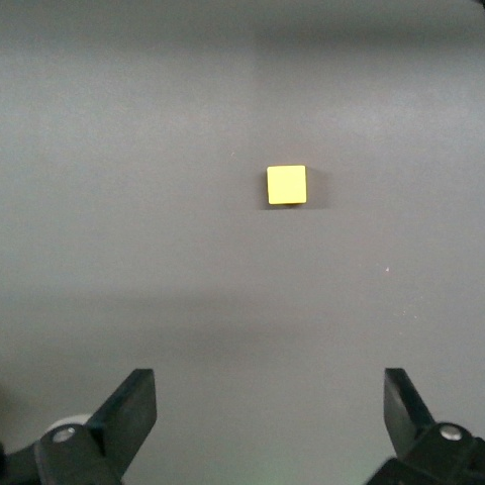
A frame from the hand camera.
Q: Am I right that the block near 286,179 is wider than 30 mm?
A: yep
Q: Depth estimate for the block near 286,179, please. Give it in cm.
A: Around 51.4 cm.
